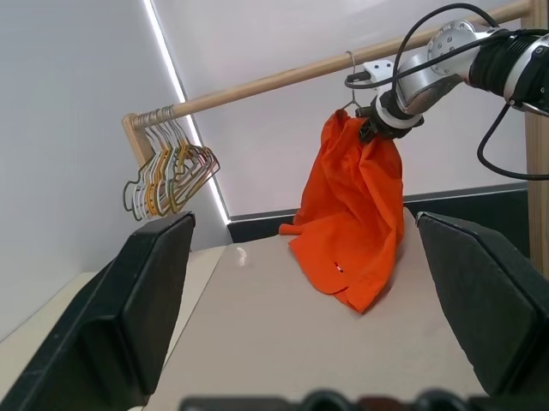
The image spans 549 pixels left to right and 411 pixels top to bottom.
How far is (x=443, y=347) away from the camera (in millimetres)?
337

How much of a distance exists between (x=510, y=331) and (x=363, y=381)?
0.992 ft

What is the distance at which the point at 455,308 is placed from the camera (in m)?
0.08

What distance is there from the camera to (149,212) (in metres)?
0.61

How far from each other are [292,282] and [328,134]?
266mm

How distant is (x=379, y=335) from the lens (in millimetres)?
377

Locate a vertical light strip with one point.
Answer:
[166, 56]

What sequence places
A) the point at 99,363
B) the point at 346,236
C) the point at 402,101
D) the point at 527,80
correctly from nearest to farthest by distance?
1. the point at 99,363
2. the point at 527,80
3. the point at 402,101
4. the point at 346,236

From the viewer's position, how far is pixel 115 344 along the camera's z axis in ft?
0.21

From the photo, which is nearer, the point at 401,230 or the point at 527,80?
the point at 527,80

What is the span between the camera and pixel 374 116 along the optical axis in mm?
480

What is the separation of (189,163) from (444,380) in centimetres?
62.8

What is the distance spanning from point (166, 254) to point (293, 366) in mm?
337

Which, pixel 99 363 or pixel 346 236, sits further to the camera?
pixel 346 236

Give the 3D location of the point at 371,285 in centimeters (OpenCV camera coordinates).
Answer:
(13.1, 10.5, 44.8)

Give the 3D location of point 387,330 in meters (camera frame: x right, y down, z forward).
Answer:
(0.129, 0.140, 0.379)

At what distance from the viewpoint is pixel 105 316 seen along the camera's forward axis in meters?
0.06

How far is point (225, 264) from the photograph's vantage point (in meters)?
0.66
